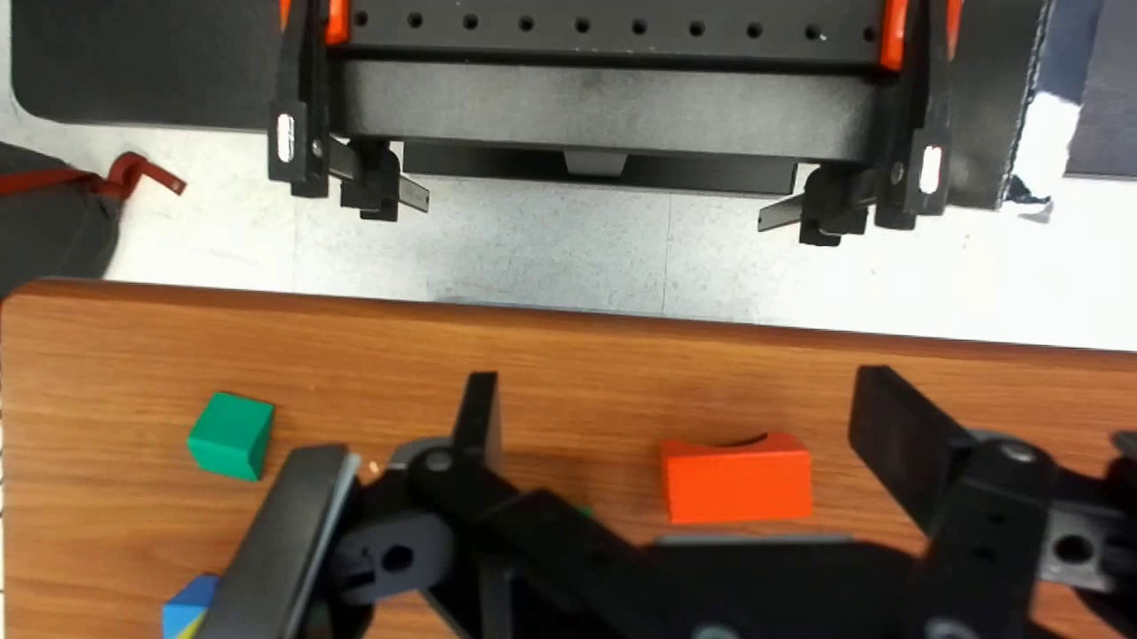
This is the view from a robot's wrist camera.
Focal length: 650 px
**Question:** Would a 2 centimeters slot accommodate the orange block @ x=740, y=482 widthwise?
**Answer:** no

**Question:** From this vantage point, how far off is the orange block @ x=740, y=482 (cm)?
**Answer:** 29.2 centimeters

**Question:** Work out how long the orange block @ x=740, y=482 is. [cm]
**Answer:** 6.5 centimeters

